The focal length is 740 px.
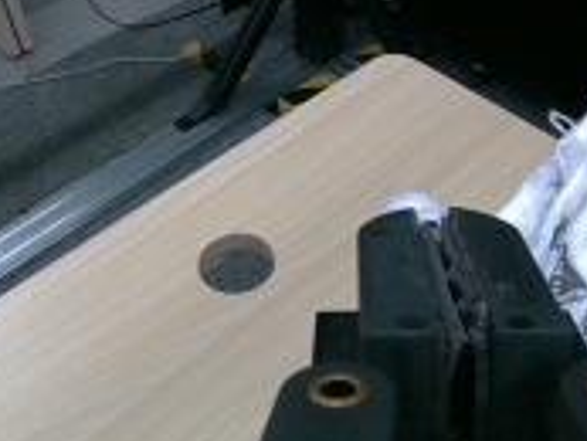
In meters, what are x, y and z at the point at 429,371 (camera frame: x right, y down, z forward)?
(0.015, 0.016, 0.079)

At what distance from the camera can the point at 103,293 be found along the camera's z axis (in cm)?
48.0

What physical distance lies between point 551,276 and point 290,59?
5.233 ft

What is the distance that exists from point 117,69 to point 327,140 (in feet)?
4.18

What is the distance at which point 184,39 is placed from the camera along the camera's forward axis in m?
1.80

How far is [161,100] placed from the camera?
1665 mm

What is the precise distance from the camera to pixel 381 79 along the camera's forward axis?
61.5 centimetres

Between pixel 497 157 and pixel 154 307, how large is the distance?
27.2 cm

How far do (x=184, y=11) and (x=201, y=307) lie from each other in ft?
4.99

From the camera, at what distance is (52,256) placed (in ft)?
4.56

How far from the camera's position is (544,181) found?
153mm

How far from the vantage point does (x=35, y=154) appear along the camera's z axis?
1.56 meters

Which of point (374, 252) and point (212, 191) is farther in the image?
point (212, 191)

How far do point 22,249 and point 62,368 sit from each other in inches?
39.25

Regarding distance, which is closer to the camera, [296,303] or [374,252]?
[374,252]

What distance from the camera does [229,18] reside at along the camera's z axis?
1.83m

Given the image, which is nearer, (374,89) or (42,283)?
(42,283)

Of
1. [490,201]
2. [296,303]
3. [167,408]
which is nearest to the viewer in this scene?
[167,408]

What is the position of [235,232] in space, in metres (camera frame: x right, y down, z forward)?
(-0.038, 0.008, 0.510)

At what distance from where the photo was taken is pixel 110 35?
182.0cm

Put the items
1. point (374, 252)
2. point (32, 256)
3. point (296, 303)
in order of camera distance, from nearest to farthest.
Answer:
point (374, 252), point (296, 303), point (32, 256)

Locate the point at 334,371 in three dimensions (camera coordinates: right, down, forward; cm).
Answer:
(0.4, 1.5, 7.5)

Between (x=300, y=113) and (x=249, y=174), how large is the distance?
0.08 m
